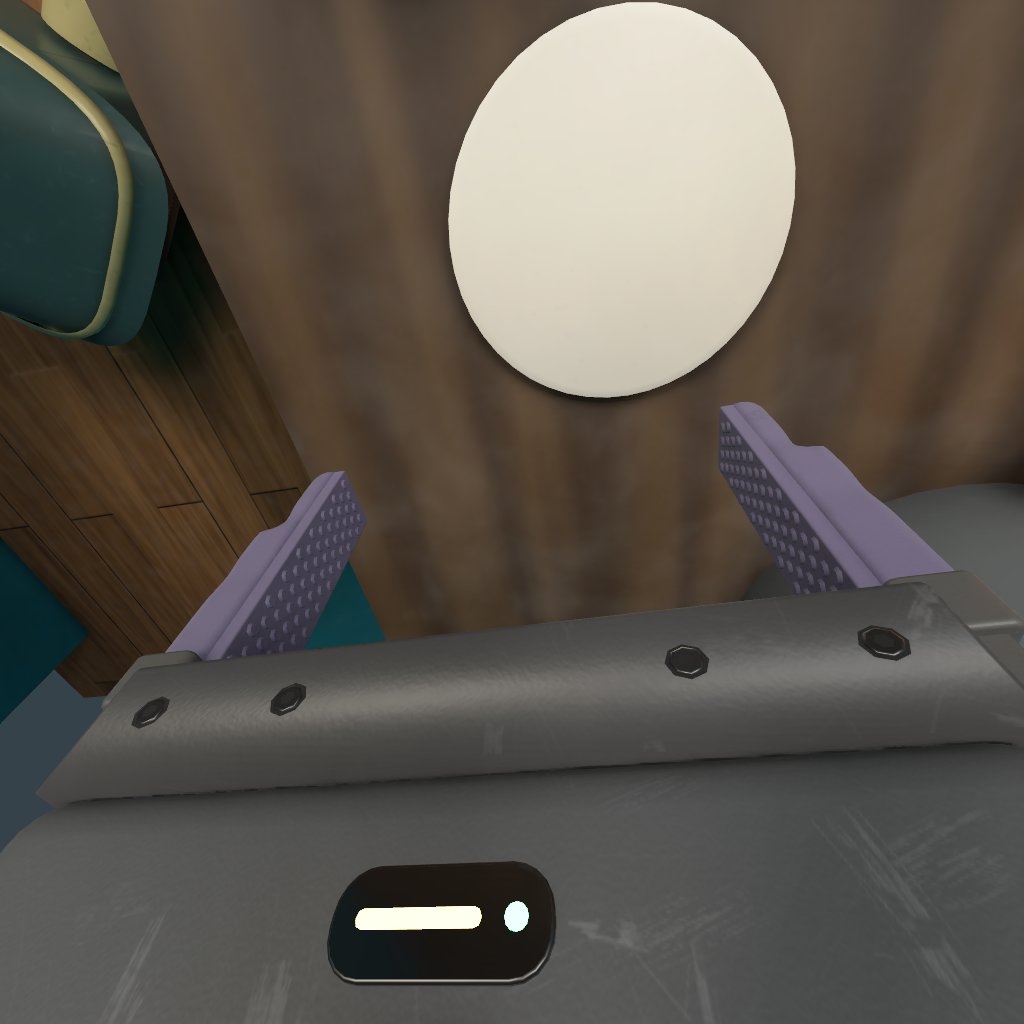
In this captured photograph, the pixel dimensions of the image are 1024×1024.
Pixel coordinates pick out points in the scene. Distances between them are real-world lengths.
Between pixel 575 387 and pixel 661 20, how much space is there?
0.103 m

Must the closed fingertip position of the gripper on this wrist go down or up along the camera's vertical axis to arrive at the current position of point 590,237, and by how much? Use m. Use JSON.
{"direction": "up", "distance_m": 0.077}

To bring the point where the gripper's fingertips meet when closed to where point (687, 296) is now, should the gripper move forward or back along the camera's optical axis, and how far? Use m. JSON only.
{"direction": "forward", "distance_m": 0.020}

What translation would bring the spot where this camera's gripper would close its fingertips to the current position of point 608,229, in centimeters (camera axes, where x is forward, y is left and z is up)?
(1.0, -2.6, 7.8)

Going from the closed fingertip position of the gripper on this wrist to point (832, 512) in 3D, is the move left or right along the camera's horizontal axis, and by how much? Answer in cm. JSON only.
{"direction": "right", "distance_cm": 5.4}

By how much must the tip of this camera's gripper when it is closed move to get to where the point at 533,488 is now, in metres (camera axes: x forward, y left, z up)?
(0.073, -0.005, -0.003)

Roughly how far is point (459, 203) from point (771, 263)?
104mm

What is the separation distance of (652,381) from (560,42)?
0.338 ft

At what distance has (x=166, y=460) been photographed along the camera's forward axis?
119.4cm

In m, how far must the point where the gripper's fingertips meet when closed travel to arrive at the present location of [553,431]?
0.062

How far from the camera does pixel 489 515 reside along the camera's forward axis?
23.5 centimetres

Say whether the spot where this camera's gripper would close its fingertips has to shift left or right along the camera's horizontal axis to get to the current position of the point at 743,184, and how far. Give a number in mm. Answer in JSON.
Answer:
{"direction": "right", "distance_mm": 66}

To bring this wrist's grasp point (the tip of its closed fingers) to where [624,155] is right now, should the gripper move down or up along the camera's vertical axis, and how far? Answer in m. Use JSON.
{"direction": "up", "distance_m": 0.094}

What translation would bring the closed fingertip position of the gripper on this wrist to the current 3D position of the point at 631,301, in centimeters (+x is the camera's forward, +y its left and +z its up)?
(2.2, -3.7, 6.0)

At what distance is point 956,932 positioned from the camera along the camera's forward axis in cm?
3.4

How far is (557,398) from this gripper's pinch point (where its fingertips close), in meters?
0.060

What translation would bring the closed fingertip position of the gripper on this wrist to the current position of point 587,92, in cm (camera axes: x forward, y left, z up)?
(-0.9, -1.7, 10.7)

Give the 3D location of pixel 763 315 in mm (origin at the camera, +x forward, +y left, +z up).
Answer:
(180, -90, 71)

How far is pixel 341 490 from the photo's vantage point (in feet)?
0.495

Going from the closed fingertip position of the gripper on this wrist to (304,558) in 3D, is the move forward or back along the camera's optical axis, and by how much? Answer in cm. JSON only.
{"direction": "back", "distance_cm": 2.5}
